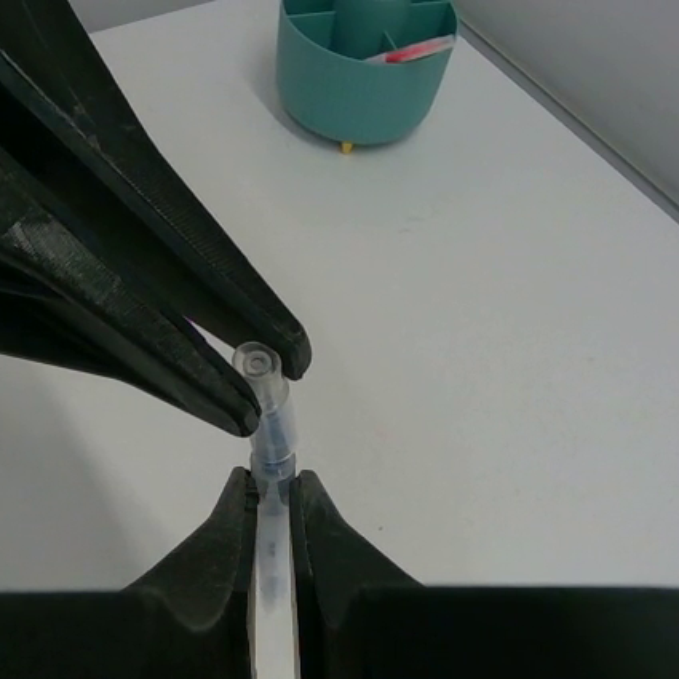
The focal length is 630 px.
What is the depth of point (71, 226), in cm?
8.6
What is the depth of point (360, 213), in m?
0.524
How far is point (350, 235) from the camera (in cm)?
51.1
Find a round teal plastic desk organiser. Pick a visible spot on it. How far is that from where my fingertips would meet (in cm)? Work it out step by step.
Where the fingertips would meet: pixel (274, 486), depth: about 14.9 cm
Round teal plastic desk organiser: pixel (344, 96), depth: about 50.5 cm
Ahead = object depth - fingertip depth = 50.5 - 14.9 = 35.6 cm
Right of the fingertips: about 5.2 cm
Down from the fingertips: about -25.8 cm
Distance = sqrt(ahead^2 + right^2 + down^2) = sqrt(35.6^2 + 5.2^2 + (-25.8)^2) = 44.3 cm
